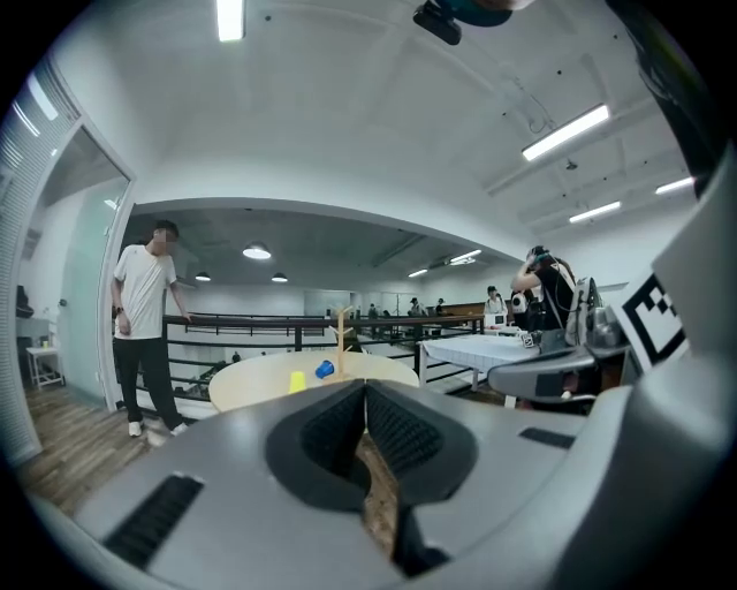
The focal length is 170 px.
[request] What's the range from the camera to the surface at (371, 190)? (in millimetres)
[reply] The depth is 1868 millimetres.
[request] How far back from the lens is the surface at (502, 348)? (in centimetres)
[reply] Maybe 112.0 centimetres.
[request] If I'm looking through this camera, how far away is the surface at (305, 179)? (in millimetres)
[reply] 1587 millimetres from the camera.
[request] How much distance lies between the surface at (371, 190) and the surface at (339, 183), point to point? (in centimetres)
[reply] Just about 38.8 centimetres.
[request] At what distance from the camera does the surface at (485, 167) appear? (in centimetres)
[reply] Around 248.2 centimetres.
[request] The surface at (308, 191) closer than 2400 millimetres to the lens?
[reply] yes
